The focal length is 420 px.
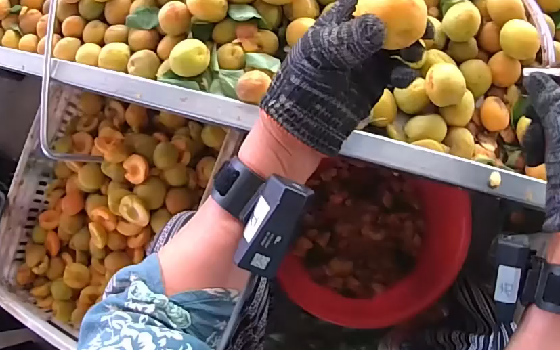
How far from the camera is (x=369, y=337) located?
77.3cm

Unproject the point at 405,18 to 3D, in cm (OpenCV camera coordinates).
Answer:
(8.2, -10.0, 24.7)

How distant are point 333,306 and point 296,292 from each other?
6.5 cm

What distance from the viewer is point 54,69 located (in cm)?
44.4

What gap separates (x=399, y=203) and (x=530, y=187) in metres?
0.335

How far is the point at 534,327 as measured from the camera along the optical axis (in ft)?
0.894

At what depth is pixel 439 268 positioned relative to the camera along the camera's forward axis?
1.849 feet

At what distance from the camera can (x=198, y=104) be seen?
1.351ft

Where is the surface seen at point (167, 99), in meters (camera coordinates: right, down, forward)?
(-0.117, -0.078, 0.417)

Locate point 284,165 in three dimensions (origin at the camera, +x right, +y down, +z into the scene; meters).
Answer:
(0.004, -0.007, 0.313)

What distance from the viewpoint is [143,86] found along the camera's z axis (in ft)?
1.385

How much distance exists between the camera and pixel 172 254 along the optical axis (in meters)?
0.322

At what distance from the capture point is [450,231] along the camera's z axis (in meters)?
0.569

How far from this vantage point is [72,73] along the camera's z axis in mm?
441
